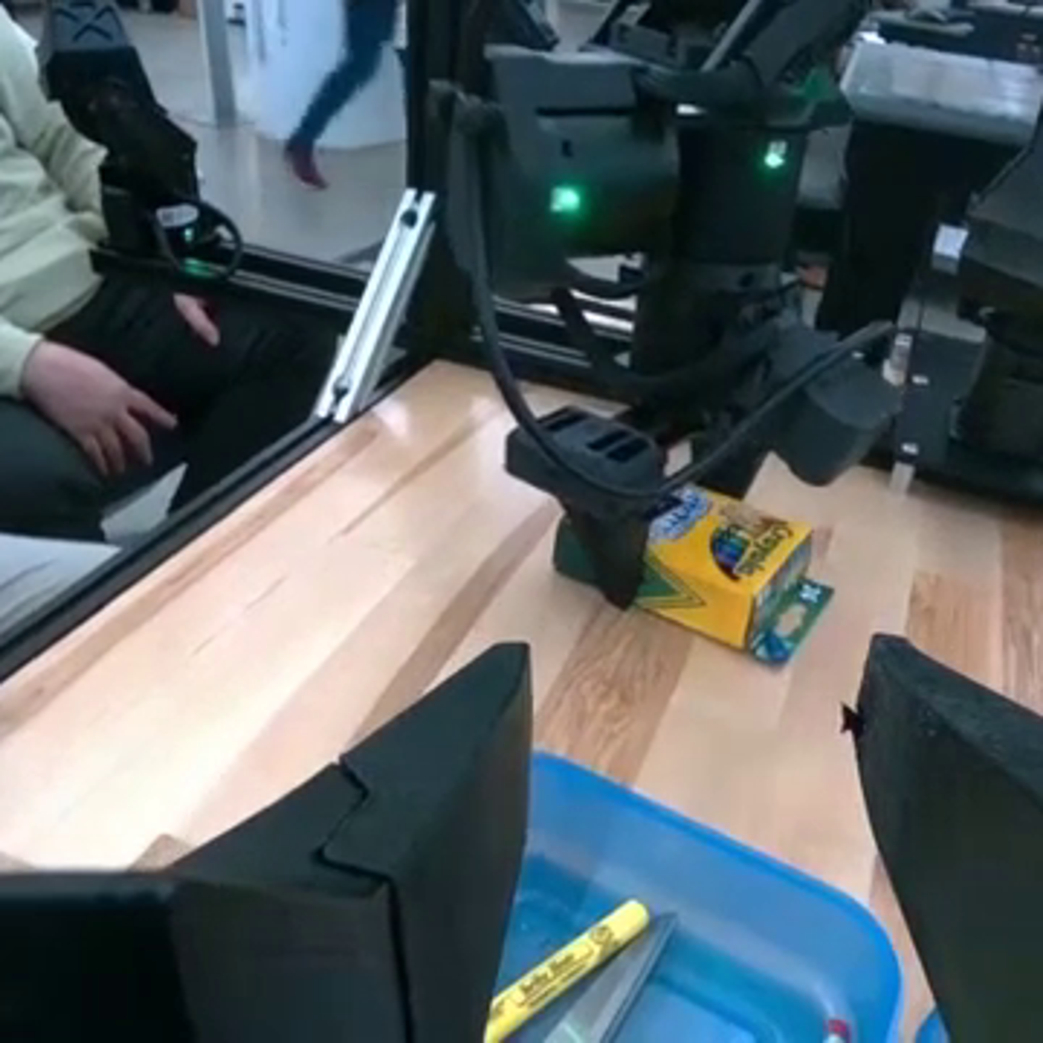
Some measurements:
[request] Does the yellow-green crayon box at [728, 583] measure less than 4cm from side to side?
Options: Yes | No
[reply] No
